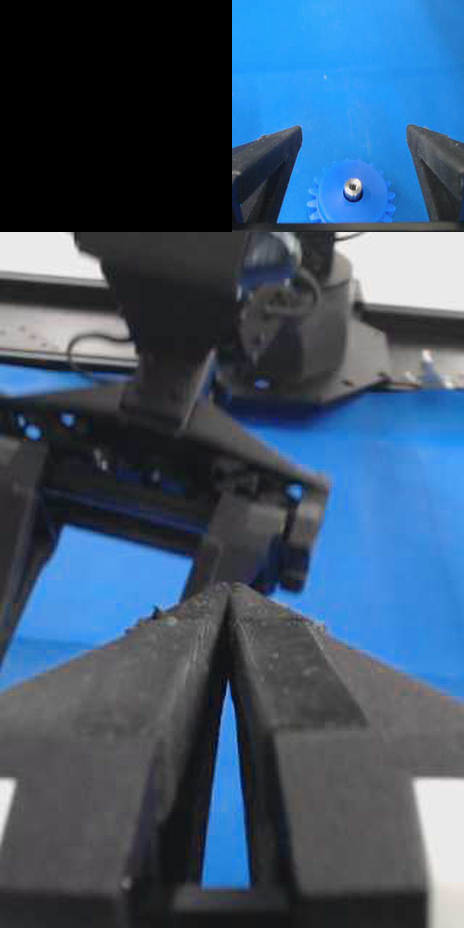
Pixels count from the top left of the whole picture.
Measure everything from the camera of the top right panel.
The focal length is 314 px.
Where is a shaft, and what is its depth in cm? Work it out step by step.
Position in the image: (353, 188)
Opposite edges: (353, 178), (353, 202)
Span in the image = 202 - 178 = 24 px
True span ≈ 1.5 cm
Distance = focal length * true span / span in the image = 314 * 1.5 / 24 = 19.6 cm
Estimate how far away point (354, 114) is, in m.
0.301
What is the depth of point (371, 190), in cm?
21.1
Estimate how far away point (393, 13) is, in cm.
38.9
